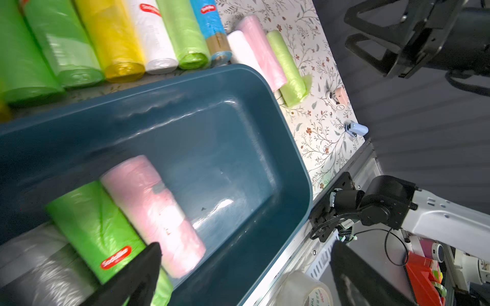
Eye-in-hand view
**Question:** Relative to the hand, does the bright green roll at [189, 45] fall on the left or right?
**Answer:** Left, that's it.

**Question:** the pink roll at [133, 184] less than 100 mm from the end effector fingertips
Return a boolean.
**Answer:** False

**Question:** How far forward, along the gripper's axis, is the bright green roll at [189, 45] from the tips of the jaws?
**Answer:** 21.4 cm along the approach axis.

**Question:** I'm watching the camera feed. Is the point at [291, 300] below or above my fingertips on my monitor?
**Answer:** The point at [291, 300] appears below the fingertips in the photo.

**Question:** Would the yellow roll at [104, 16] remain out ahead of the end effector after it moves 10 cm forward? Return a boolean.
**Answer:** True

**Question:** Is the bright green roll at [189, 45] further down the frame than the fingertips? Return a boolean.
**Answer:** False.

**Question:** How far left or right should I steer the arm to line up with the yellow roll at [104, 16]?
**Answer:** It comes to 15.9 cm left.

